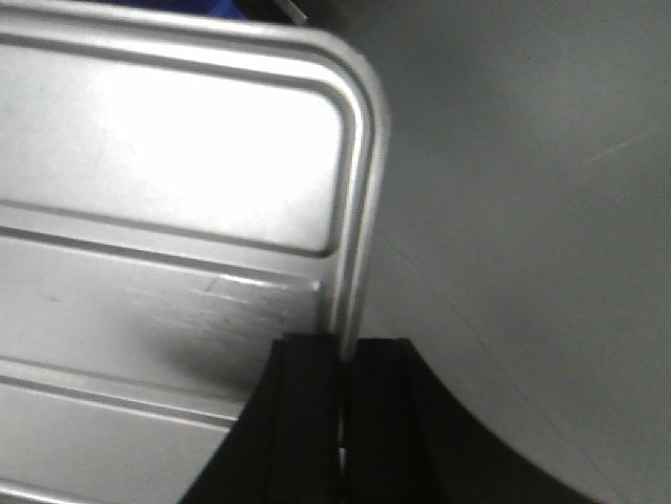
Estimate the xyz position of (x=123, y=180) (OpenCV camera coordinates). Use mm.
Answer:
(-45, -12, 112)

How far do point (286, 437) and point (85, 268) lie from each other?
69 millimetres

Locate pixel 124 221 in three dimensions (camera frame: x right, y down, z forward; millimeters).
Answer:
(-47, -3, 115)

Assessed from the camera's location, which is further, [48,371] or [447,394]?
[48,371]

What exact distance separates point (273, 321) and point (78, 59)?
0.068 metres

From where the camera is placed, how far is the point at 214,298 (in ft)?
0.393

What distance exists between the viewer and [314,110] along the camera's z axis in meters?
0.103

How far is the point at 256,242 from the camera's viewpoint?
0.113 m

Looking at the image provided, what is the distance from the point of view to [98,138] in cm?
11.0

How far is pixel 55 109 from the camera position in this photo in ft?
0.360

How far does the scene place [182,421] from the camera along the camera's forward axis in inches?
5.21

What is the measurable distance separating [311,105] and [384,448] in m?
0.064

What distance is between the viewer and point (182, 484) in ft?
0.461

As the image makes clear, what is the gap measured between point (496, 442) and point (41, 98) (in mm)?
109

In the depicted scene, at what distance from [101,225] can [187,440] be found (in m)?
0.059

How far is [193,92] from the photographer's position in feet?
0.343

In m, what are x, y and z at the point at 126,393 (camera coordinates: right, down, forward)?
(-0.053, 0.040, 0.133)

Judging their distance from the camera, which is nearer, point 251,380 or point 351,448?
point 351,448

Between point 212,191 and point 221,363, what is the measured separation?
0.143 feet

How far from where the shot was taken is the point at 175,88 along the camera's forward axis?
10.5cm
